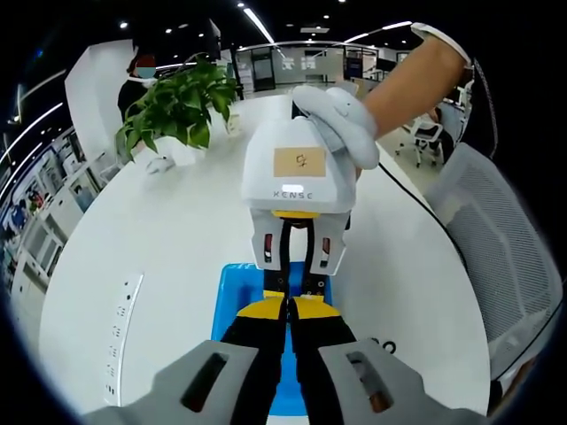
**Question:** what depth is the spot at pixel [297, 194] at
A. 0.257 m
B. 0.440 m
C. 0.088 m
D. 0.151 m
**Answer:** C. 0.088 m

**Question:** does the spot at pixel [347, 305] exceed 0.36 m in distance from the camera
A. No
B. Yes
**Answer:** A. No

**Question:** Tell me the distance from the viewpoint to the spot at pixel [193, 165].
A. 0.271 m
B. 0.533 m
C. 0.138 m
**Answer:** B. 0.533 m

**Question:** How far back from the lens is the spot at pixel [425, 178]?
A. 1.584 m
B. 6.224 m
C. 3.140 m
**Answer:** A. 1.584 m

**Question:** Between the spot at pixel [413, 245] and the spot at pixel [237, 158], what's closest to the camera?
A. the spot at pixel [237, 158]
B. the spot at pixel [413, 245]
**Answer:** B. the spot at pixel [413, 245]

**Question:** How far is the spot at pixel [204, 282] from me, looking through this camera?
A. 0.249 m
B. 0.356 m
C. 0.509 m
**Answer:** A. 0.249 m

